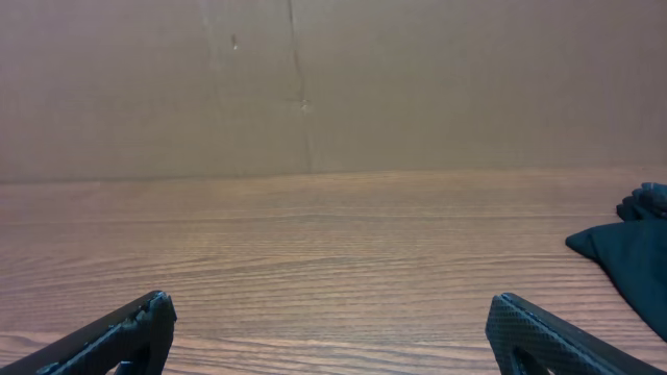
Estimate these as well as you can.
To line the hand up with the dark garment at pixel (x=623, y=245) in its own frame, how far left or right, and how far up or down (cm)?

Right by 31 cm, down by 13 cm

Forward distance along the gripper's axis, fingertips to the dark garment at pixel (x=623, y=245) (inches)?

Approx. 9 in

